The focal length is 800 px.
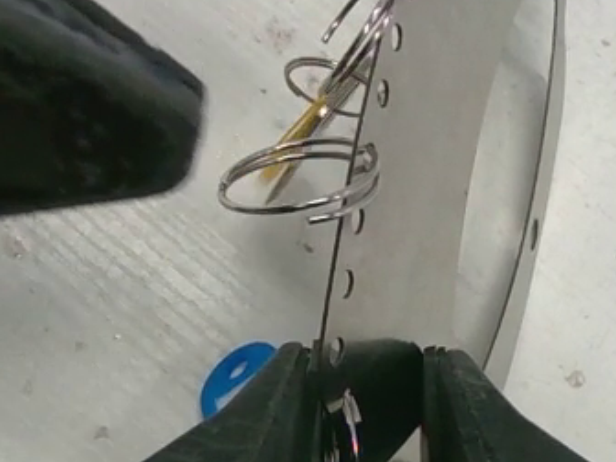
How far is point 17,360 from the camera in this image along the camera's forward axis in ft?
0.61

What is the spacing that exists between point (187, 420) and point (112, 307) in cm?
3.2

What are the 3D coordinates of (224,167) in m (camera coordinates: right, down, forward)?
(-0.021, -0.016, 0.208)

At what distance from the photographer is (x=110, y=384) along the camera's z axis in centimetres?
18.9

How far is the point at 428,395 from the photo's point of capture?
0.14 meters

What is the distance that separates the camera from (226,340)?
0.644ft

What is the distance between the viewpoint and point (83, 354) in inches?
7.47

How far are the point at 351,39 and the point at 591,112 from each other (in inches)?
2.97

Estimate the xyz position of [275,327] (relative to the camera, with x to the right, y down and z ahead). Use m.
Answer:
(-0.007, 0.024, 0.199)

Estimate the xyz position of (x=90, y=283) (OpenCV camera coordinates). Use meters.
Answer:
(-0.051, 0.013, 0.195)

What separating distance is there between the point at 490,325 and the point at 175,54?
0.360 ft

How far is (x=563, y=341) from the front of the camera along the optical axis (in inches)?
8.33

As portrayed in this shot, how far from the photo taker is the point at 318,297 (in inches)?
7.99

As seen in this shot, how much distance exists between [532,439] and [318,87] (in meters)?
0.14

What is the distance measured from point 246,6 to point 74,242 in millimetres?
79

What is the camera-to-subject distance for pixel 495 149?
0.22m

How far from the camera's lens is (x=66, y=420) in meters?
0.18

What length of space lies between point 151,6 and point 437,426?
0.473ft
